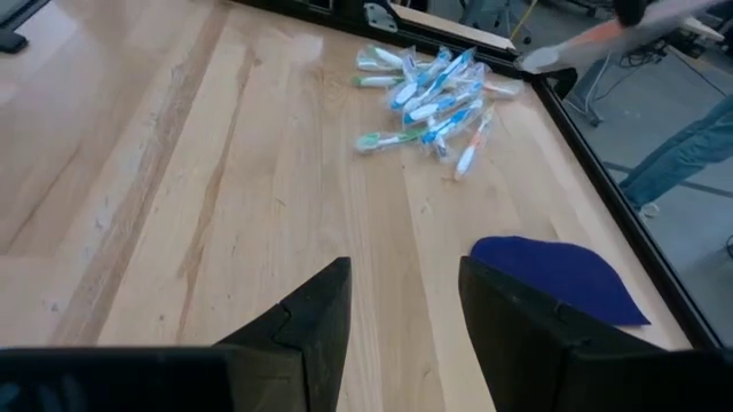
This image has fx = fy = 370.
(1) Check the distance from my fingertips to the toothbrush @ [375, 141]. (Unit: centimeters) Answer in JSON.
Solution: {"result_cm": 33.9}
